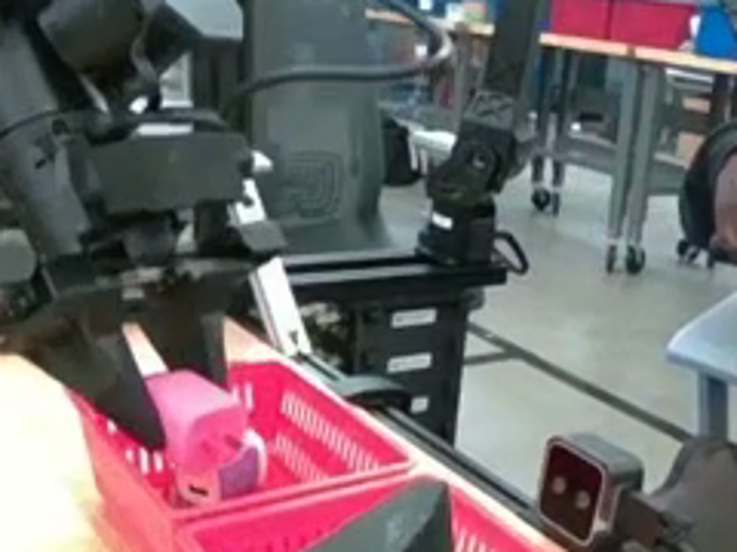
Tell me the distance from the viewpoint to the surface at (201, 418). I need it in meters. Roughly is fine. about 0.47 m
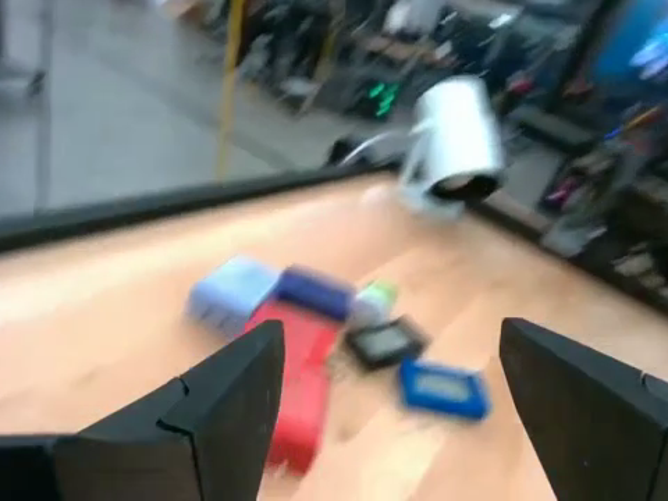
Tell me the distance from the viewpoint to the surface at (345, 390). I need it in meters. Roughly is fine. about 0.31 m
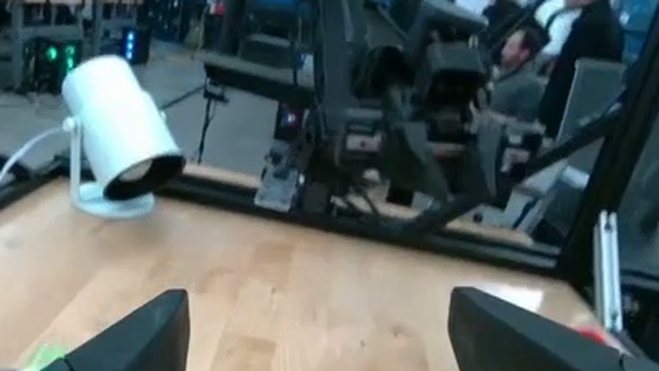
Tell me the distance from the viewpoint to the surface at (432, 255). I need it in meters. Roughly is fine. about 0.74 m
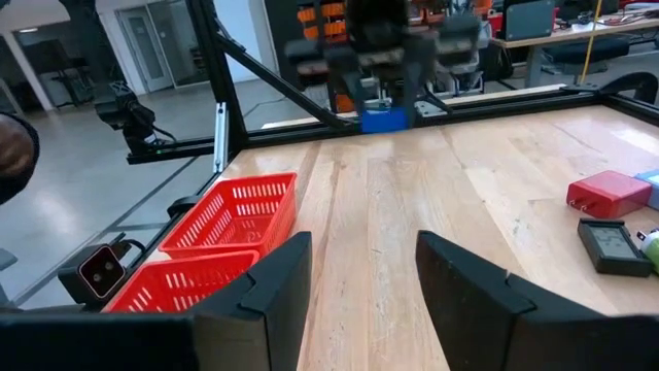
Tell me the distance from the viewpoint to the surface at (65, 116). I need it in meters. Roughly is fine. about 4.80 m
